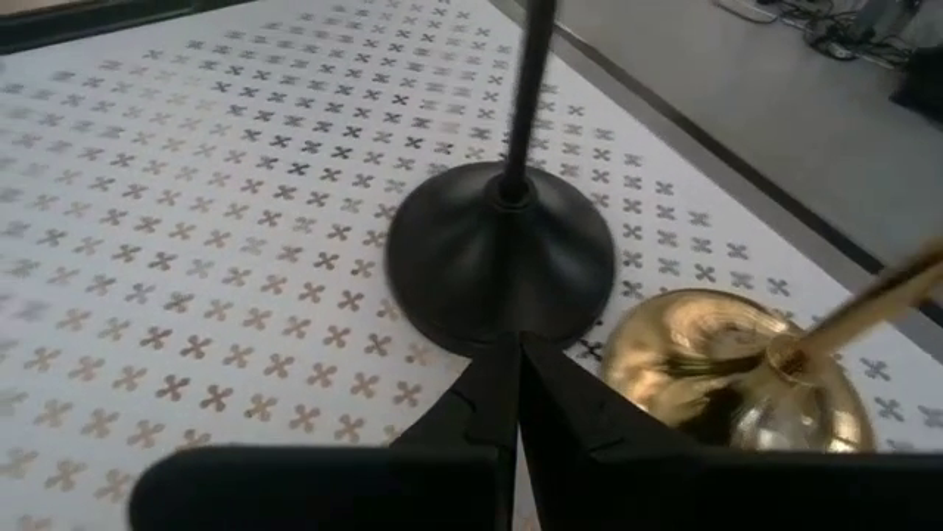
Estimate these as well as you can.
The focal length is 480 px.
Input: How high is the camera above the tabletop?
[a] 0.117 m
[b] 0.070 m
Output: a
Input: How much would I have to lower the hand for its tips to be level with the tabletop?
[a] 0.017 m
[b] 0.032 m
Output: a
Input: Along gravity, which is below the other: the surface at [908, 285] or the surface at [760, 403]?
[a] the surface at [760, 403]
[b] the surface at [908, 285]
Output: a
